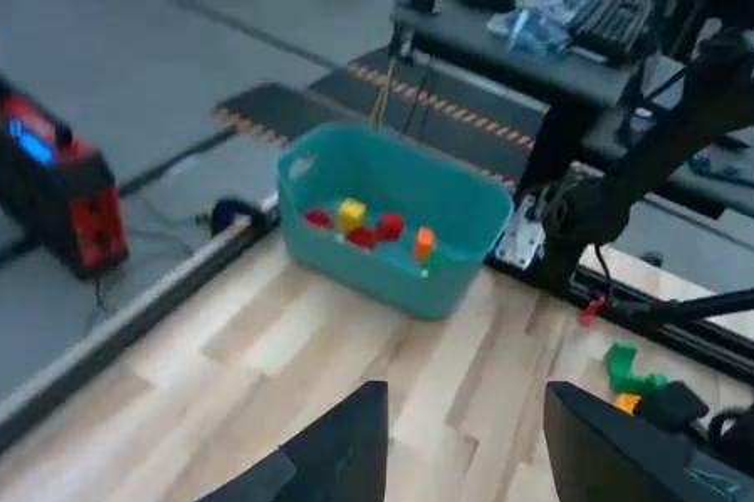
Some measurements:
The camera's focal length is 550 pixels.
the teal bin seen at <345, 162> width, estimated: 10.7 inches.
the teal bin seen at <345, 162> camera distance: 29.9 inches.
